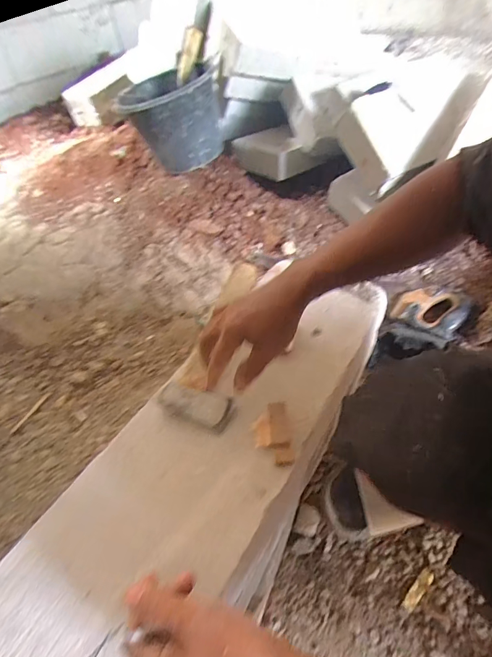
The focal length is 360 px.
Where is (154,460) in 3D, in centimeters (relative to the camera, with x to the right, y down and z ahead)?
(-10.0, 14.4, 39.4)

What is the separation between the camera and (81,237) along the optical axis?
102.4 centimetres

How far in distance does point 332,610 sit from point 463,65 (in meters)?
2.545

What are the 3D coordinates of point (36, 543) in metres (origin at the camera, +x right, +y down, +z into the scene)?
(-0.208, 0.213, 0.359)

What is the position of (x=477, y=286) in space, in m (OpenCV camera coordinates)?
(0.523, -0.094, 0.818)

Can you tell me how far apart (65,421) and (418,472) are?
0.668m

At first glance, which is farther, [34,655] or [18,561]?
[18,561]

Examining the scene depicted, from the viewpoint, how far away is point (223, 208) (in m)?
0.981

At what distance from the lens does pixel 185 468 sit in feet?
1.277

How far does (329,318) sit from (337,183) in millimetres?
575

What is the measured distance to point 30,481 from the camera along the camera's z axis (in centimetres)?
62.2

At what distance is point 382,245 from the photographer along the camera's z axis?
35.7cm

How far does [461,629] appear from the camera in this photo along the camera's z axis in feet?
1.501

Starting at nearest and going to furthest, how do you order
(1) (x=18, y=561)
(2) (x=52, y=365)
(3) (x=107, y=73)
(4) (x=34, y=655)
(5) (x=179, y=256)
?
(4) (x=34, y=655) < (1) (x=18, y=561) < (2) (x=52, y=365) < (5) (x=179, y=256) < (3) (x=107, y=73)

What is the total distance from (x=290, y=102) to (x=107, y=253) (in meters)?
0.687

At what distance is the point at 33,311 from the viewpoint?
91.5 centimetres

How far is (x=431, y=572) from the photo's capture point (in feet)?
1.628

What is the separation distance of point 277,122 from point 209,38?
0.292 m

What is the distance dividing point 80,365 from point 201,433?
0.491 m

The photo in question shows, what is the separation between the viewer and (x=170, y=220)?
984mm

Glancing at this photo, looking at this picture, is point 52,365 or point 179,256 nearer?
point 52,365

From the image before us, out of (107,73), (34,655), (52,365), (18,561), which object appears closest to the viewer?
(34,655)

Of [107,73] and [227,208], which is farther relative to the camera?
[107,73]
